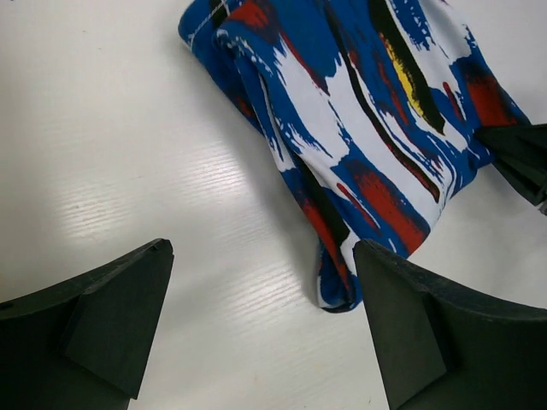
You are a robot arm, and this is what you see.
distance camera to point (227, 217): 26.0 cm
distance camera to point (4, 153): 21.1 cm
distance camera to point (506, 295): 36.5 cm
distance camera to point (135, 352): 11.3 cm
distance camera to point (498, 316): 6.2 cm
